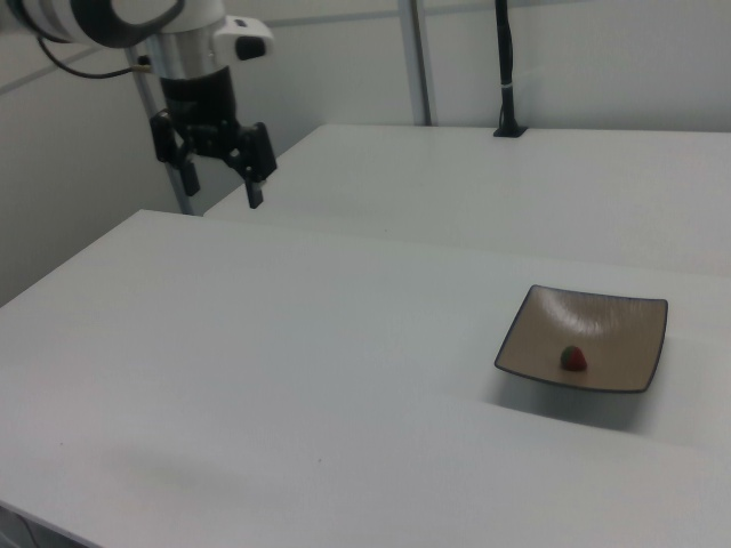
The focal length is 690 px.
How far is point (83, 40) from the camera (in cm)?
61.5
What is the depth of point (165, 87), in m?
0.733
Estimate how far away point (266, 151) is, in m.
0.781
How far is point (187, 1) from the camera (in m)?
0.668
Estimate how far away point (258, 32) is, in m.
0.724
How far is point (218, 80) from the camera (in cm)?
73.3
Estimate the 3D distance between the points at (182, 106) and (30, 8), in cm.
16.9
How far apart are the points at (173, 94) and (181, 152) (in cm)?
9.1
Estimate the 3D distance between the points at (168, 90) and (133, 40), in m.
0.107
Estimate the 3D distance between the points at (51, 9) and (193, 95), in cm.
16.2
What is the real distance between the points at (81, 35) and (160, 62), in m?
0.105
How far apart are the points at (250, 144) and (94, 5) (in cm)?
22.2
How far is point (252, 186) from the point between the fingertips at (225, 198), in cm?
5.8
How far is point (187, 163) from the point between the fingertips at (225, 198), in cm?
6.1
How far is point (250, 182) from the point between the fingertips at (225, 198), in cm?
6.6
